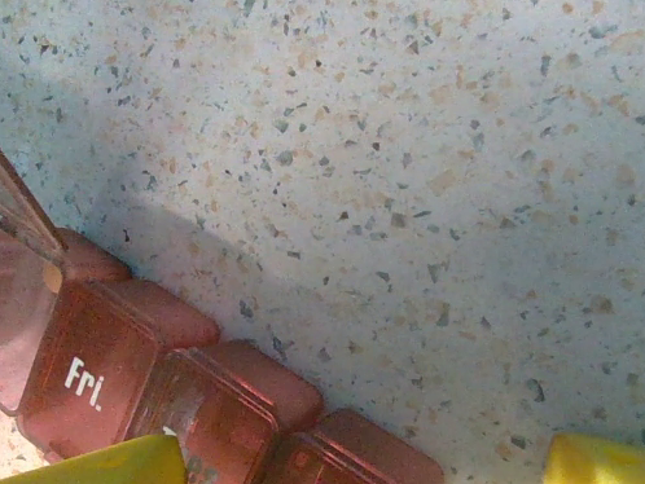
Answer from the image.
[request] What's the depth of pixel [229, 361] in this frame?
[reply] Roughly 0.098 m
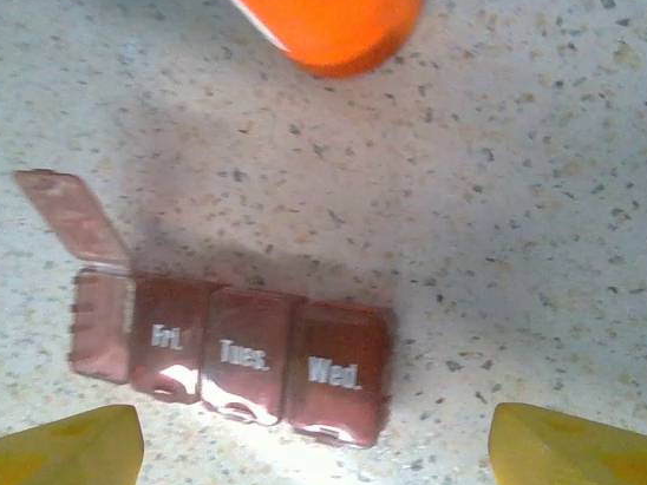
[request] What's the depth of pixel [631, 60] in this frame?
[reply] Roughly 0.131 m
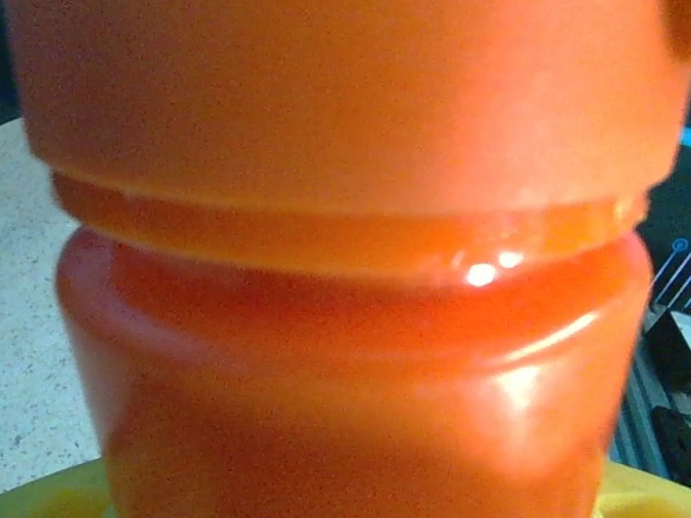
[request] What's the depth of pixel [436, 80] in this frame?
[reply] Roughly 0.037 m
